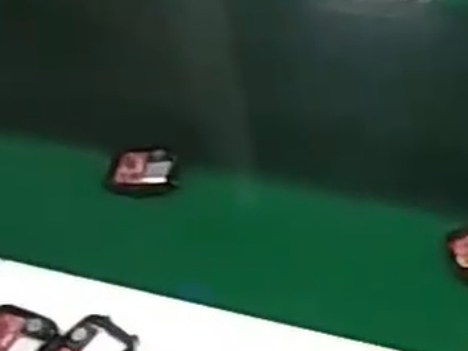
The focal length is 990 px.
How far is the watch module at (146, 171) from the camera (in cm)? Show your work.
Edges: (107, 175), (176, 173)
True size ≈ 4.3 cm
Apparent size = √((176 − 107)² + (175 − 173)²) = 69 px
Depth = focal length × true size ÷ apparent size = 990 × 4.3 ÷ 69 = 61.7 cm
